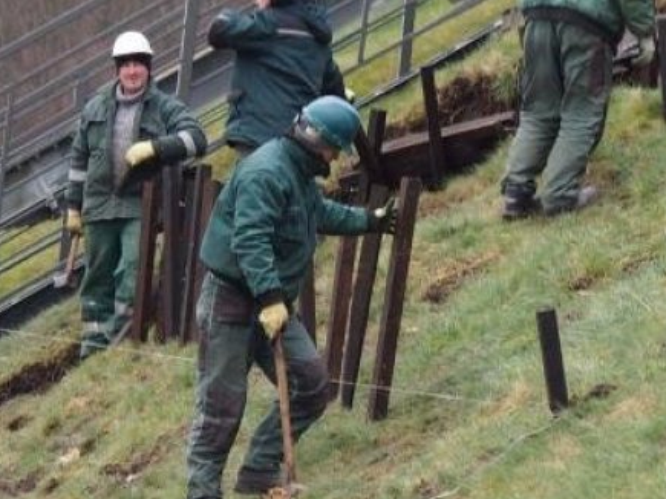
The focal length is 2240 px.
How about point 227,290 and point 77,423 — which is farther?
point 77,423

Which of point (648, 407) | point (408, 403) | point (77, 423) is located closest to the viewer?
point (648, 407)

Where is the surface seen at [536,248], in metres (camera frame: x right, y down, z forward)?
(1.14, 0.00, 12.58)

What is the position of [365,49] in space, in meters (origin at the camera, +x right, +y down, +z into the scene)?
(0.28, -1.71, 19.19)

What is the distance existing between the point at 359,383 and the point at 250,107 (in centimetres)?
227

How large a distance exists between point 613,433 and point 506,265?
3.45m

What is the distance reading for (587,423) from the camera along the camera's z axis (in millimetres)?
9448

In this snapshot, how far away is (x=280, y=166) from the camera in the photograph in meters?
9.90

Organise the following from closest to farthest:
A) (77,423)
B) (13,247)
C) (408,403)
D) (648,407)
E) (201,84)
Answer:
(648,407) → (408,403) → (77,423) → (201,84) → (13,247)

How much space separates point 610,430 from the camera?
30.3ft

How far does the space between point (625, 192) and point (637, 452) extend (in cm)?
450

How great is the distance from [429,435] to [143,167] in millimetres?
3708

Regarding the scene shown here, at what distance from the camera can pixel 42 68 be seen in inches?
675

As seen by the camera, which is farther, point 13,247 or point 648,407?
point 13,247

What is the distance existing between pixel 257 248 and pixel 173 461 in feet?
6.76

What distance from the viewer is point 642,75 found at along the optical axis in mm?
14915

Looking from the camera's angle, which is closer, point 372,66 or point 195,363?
point 195,363

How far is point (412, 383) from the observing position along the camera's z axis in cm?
1128

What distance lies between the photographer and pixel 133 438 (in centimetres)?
1208

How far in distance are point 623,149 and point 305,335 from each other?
13.8 feet

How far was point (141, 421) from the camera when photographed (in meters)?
12.3

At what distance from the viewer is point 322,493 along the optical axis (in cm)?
1012

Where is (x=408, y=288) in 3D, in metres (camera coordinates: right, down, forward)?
(0.44, 0.23, 13.03)
